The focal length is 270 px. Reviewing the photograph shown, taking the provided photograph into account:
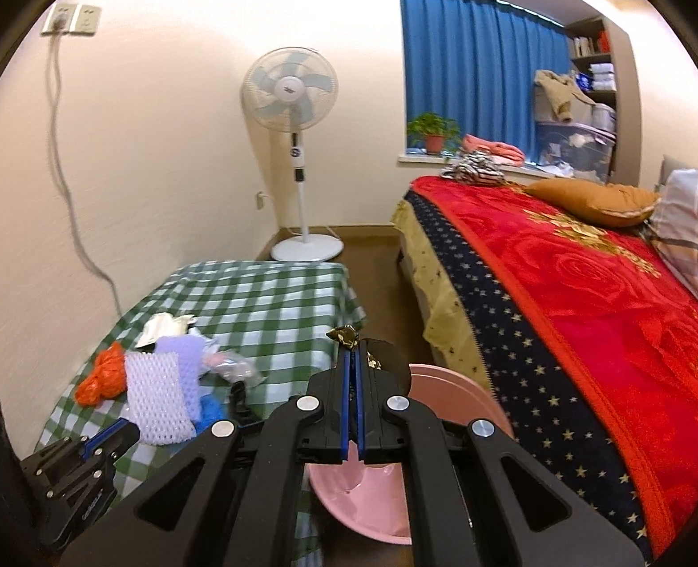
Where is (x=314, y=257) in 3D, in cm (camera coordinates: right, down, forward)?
(-17.0, -13.0, 135.1)

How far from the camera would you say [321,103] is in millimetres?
1068

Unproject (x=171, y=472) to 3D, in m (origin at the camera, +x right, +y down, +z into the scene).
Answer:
(-0.045, 0.048, 0.046)

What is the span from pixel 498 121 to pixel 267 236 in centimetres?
201.9

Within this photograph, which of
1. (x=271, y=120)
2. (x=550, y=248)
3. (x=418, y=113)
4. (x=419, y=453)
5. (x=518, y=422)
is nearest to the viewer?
(x=419, y=453)

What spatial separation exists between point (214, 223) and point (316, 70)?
0.815 metres

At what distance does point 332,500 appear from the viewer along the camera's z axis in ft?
0.707

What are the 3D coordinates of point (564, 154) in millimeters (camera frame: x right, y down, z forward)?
(1680, -1011, 1454)

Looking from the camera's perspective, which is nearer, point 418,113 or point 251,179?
point 251,179

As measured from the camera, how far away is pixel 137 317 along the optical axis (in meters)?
0.454

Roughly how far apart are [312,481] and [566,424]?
25.4 cm

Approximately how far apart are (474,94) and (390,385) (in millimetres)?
2443

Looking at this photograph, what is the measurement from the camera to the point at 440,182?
0.889 meters

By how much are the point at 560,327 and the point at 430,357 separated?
665 mm

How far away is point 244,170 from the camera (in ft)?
3.653

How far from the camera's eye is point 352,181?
1.516 meters

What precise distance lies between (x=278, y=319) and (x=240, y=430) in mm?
402

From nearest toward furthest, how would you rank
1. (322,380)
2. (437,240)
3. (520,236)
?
(322,380)
(520,236)
(437,240)

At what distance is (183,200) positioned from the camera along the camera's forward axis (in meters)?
0.691

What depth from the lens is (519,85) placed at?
4.969 feet

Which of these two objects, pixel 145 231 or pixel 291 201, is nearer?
pixel 145 231

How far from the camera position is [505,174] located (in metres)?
1.411

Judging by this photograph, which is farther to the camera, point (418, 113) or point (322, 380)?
point (418, 113)
